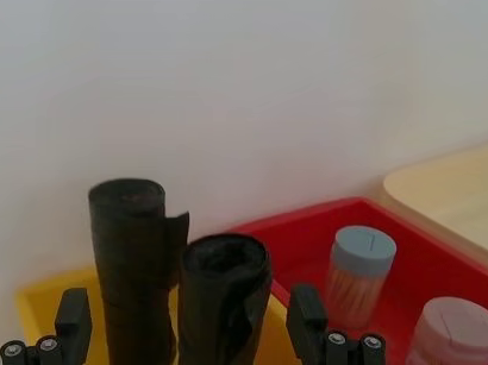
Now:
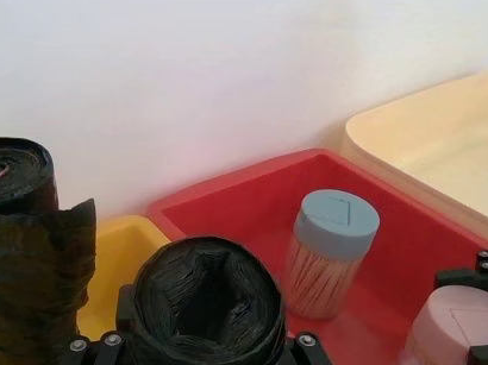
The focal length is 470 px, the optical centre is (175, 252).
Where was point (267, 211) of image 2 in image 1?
[314, 244]
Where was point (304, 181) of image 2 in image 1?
[345, 220]
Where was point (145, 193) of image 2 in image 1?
[217, 223]
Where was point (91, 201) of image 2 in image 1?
[187, 214]
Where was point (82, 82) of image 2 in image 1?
[179, 144]
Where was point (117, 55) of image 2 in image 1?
[203, 127]
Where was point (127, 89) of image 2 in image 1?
[209, 149]
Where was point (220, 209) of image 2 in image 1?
[275, 240]
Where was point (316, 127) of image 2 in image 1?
[357, 180]
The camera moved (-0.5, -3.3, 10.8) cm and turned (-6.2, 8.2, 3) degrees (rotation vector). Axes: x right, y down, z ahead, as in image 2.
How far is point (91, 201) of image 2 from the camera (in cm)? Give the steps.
Same point in image 1: (187, 214)
Lens distortion: small
Corrected for the turn = (187, 214) rotated by (6.2, -8.2, -3) degrees = (116, 163)
Shift in y = 163 - 201 = -38 px
Pixels from centre = 163 - 252 = -89 px
Depth = (focal length * move down - pixels from centre * move ahead) / shift = (470 * (-3.3) - (-89) * 10.8) / (-38) = (-1551 - (-961.2)) / (-38) = -589.8 / (-38) = 15.5 cm
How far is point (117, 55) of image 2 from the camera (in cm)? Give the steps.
Same point in image 1: (203, 127)
Lens distortion: small
Corrected for the turn = (203, 127) rotated by (6.2, -8.2, -3) degrees = (127, 71)
Shift in y = 71 - 55 = 16 px
Pixels from centre = 71 - 252 = -181 px
Depth = (focal length * move down - pixels from centre * move ahead) / shift = (470 * (-3.3) - (-181) * 10.8) / 16 = (-1551 - (-1954.8)) / 16 = 403.8 / 16 = 25.2 cm
